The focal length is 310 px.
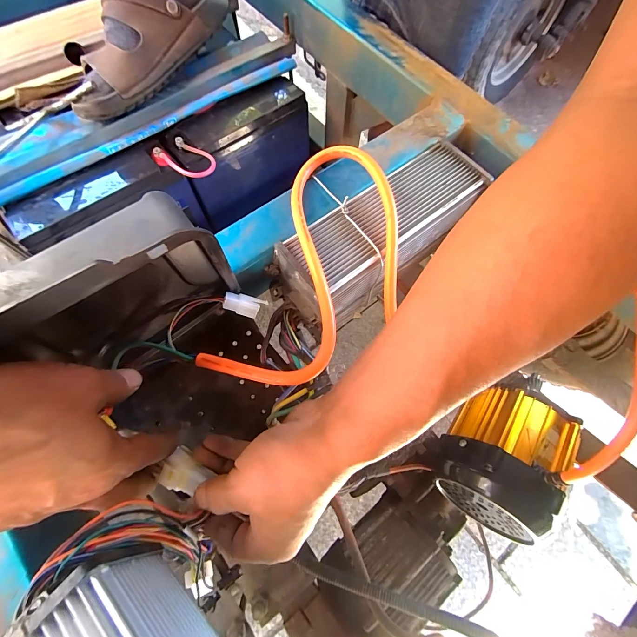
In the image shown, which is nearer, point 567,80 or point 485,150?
point 485,150

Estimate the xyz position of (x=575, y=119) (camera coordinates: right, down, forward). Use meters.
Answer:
(0.122, -0.094, 0.149)

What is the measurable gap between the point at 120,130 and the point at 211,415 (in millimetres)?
411

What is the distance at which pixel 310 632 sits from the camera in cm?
35.5

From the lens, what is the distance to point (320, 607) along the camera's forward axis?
36.5 cm

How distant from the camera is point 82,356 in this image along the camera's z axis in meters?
0.240

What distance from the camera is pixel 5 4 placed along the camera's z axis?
1.584 feet

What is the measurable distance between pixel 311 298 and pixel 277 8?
0.515 meters

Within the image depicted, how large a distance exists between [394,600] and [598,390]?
398mm

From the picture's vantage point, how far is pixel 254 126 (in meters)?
0.487

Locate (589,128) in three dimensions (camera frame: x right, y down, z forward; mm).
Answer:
(120, -85, 139)

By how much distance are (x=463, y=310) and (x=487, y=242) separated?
0.036 metres

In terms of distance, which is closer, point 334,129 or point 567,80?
point 334,129

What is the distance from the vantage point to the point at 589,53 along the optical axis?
111.4cm

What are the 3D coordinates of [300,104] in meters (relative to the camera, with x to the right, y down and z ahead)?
(-0.029, -0.341, 0.500)

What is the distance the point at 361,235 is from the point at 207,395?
0.232 m

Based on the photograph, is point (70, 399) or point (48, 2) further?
point (48, 2)

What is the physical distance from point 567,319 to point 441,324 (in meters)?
0.053

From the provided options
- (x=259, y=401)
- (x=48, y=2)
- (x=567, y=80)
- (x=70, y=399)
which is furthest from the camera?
(x=567, y=80)

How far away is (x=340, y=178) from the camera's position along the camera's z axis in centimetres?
32.9

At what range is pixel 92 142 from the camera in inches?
16.78

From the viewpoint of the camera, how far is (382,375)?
0.596 ft

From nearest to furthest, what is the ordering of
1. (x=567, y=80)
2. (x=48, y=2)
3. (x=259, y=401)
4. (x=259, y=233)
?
(x=259, y=233), (x=259, y=401), (x=48, y=2), (x=567, y=80)
